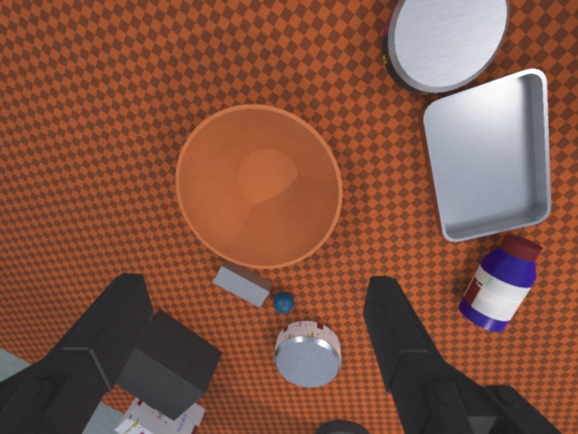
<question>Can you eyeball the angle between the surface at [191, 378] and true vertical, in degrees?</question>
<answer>1 deg</answer>
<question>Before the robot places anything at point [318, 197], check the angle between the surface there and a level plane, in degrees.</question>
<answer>52 deg</answer>
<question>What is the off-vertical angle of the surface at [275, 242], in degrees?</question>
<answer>35 deg</answer>
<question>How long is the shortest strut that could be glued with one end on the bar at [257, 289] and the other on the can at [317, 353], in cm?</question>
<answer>5.0 cm</answer>
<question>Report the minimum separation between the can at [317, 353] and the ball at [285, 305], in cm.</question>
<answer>2.6 cm</answer>
